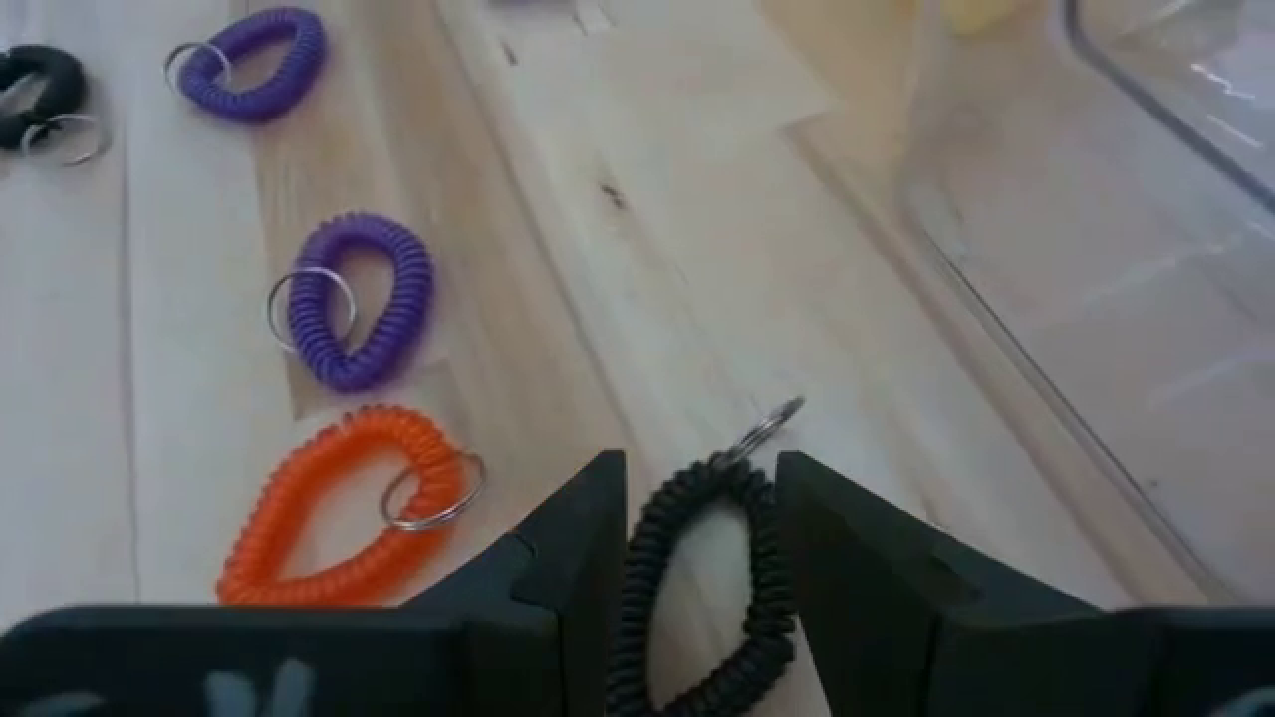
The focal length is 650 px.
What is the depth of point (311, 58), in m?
0.22
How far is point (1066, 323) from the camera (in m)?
0.15
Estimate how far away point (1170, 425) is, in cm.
13.4
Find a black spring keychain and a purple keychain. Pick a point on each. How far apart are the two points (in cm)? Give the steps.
Black spring keychain: pixel (42, 60), depth ≈ 24.3 cm
Purple keychain: pixel (259, 32), depth ≈ 23.5 cm
Offset in the image plane ≈ 8.7 cm
Depth offset = 24.3 - 23.5 = 0.8 cm
Total distance = sqrt(offset in the image plane^2 + depth offset^2) = sqrt(8.7^2 + 0.8^2) = 8.7 cm
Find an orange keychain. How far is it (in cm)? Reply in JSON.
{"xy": [373, 429], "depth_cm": 15.5}
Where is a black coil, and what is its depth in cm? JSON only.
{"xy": [738, 684], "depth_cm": 12.2}
